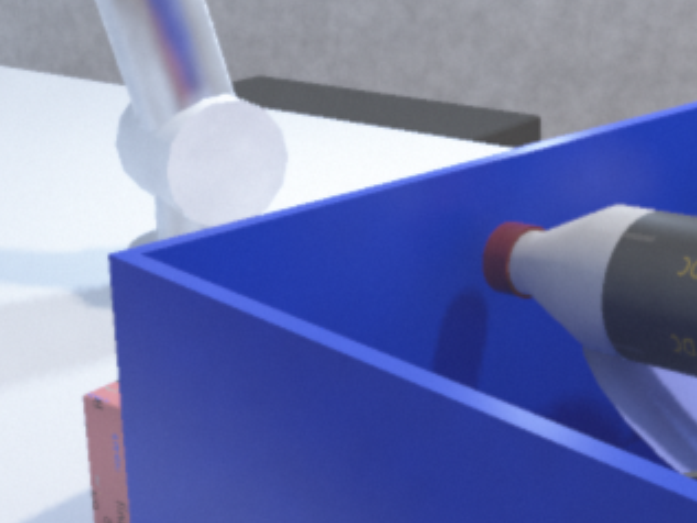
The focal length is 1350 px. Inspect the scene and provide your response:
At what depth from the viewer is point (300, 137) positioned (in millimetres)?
1330

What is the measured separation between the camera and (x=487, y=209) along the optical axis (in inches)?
22.10

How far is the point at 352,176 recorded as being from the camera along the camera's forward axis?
3.888 ft

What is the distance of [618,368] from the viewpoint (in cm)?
51.1

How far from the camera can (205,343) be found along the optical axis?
1.373 ft

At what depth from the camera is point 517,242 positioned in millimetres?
534

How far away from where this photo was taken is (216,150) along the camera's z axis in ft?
2.750

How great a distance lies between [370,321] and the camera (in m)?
0.531

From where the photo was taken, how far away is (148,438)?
1.510 feet
